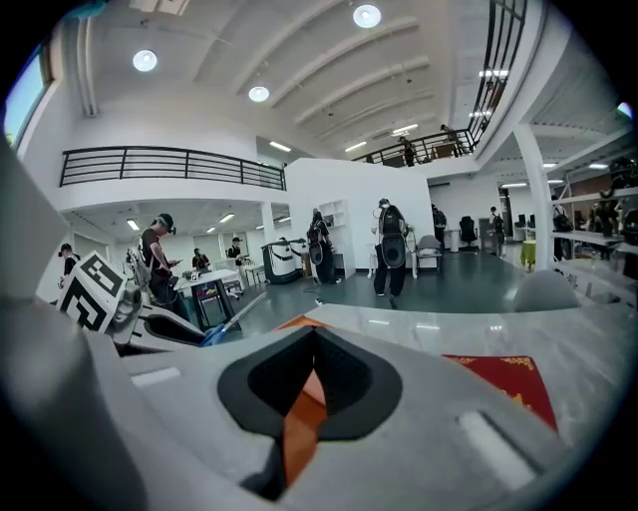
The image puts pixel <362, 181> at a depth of 3.3 m.
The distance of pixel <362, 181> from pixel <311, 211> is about 1.6 m.
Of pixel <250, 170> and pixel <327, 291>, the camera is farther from pixel <250, 170>.
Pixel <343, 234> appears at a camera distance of 3.5 m.
